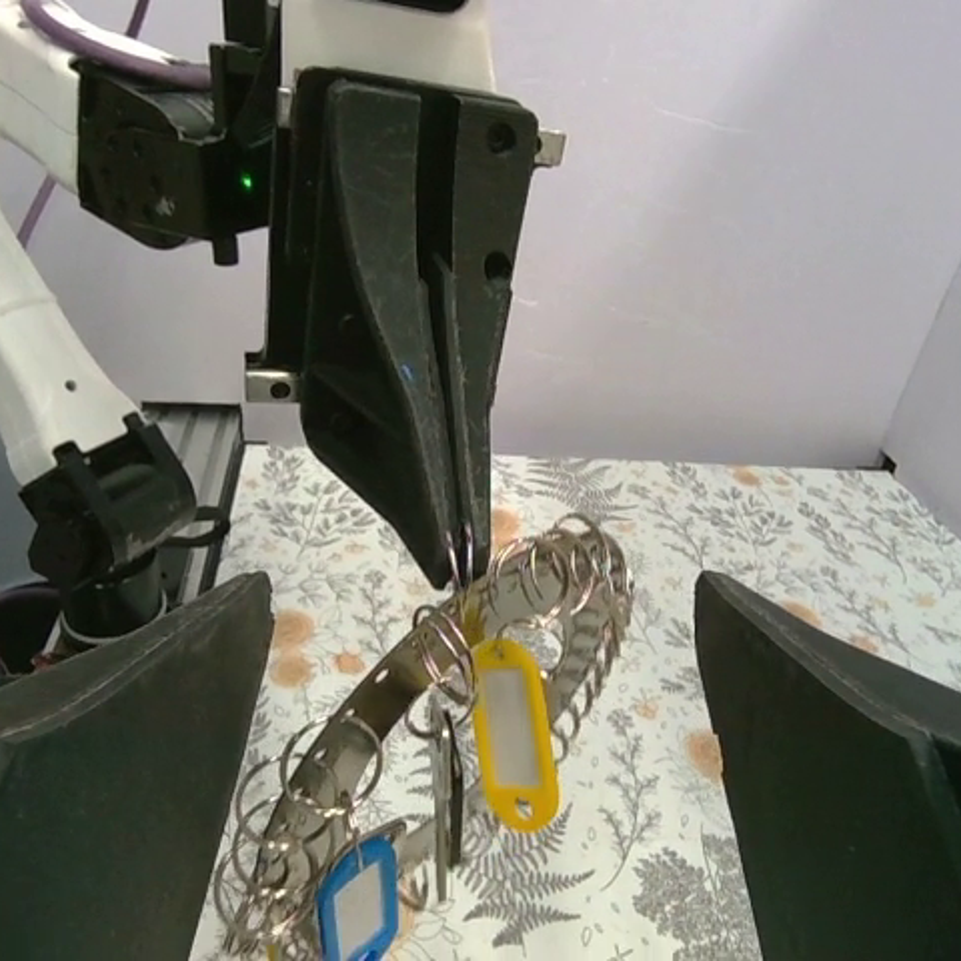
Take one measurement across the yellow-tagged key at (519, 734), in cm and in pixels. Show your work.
Actual span ≈ 1.6 cm
Endpoints: (478, 740), (547, 730)
Span in the image = sqrt((547 - 478)^2 + (740 - 730)^2) = 70 px
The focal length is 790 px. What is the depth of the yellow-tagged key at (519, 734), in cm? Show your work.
Depth = focal length * actual span / span in the image = 790 * 1.6 / 70 = 18.1 cm
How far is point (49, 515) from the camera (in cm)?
44.0
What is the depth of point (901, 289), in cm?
83.7
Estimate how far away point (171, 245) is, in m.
0.31
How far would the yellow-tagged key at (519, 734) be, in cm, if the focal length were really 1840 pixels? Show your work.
Depth = focal length * actual span / span in the image = 1840 * 1.6 / 70 = 42.1 cm
